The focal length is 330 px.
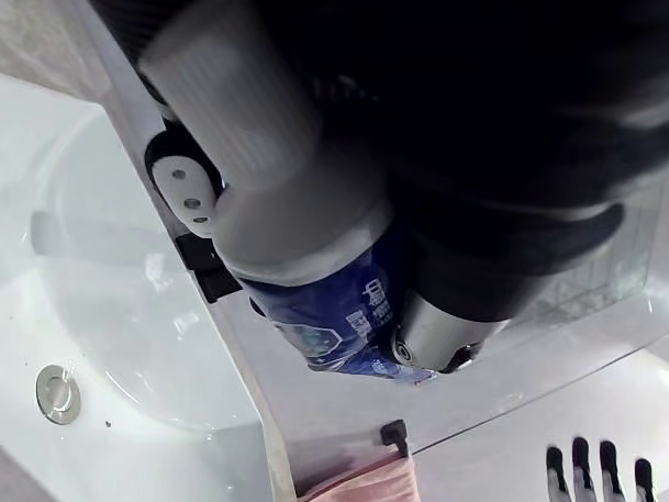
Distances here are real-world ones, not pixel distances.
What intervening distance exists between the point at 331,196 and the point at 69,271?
32.7cm

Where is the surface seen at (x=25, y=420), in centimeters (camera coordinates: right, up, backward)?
(-20.6, -11.3, -22.0)

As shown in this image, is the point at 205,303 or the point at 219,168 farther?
the point at 205,303

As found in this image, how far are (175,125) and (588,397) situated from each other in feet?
3.690

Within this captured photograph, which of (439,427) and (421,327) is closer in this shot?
(421,327)

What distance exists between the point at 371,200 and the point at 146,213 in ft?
1.062

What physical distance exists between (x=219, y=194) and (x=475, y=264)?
0.240ft

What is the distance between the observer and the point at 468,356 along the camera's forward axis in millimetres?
90

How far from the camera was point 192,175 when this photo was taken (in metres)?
0.094

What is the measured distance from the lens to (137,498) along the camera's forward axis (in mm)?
285

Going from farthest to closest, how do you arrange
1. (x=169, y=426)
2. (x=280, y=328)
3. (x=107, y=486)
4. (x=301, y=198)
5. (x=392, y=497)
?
(x=392, y=497)
(x=169, y=426)
(x=107, y=486)
(x=280, y=328)
(x=301, y=198)

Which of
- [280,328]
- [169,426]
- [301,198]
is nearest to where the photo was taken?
[301,198]

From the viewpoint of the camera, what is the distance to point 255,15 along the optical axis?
51mm

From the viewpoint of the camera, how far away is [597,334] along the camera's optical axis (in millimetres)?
822

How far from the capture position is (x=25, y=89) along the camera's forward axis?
21.7cm

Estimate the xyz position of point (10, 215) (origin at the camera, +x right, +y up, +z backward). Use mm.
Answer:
(-245, 26, -257)

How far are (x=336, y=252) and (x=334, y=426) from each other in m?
0.744

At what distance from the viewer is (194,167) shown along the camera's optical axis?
92mm

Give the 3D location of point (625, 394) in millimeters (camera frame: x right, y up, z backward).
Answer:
(797, -394, -870)

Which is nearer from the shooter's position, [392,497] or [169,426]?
[169,426]

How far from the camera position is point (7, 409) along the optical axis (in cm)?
20.8

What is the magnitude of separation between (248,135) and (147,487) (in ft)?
1.228

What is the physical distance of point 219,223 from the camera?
0.257ft
